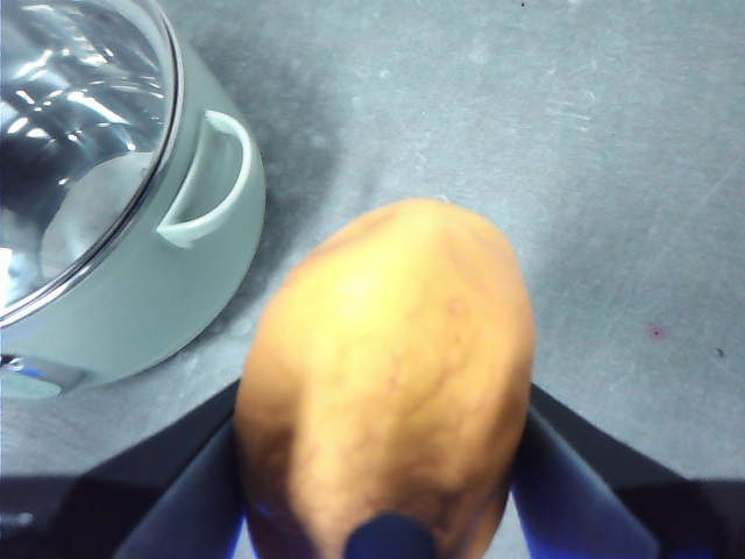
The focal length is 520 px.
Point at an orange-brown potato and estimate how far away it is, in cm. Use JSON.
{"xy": [390, 384], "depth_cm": 9.0}
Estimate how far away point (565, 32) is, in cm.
40.8
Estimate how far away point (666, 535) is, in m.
0.086
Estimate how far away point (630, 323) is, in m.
0.332
